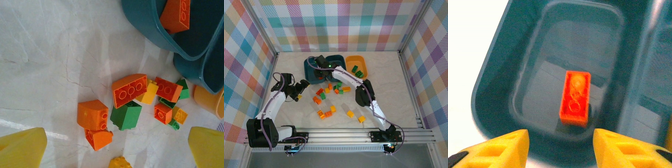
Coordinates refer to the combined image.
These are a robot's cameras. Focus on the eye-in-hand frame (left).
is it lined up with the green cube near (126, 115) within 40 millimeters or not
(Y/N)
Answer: N
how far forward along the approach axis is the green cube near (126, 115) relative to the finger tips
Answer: 4.0 inches
